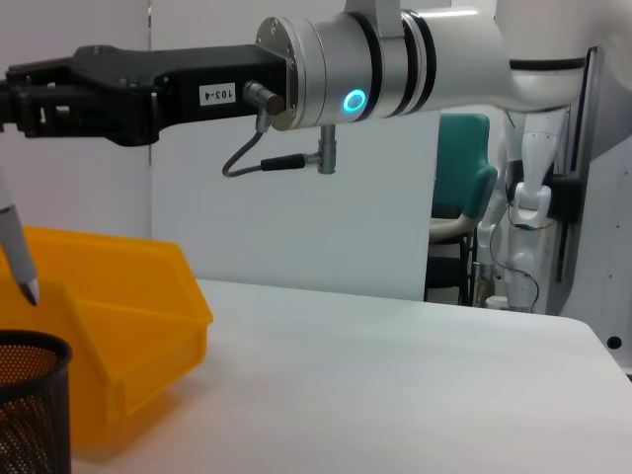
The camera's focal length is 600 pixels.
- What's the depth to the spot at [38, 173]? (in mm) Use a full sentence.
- The distance from the camera to the spot at [38, 173] is 610 mm.
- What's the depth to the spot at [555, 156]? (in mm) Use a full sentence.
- The distance from the camera to the spot at [555, 156] is 1813 mm.
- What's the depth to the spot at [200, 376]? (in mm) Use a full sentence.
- The distance from the camera to the spot at [200, 376] is 530 mm.
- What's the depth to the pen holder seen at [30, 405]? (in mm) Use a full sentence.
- The distance from the camera to the pen holder seen at [30, 405] is 275 mm.
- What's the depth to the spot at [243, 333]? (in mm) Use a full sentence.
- The distance from the camera to the spot at [243, 333] is 644 mm.
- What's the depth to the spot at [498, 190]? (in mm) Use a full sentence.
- The distance from the camera to the spot at [498, 190] is 2003 mm.
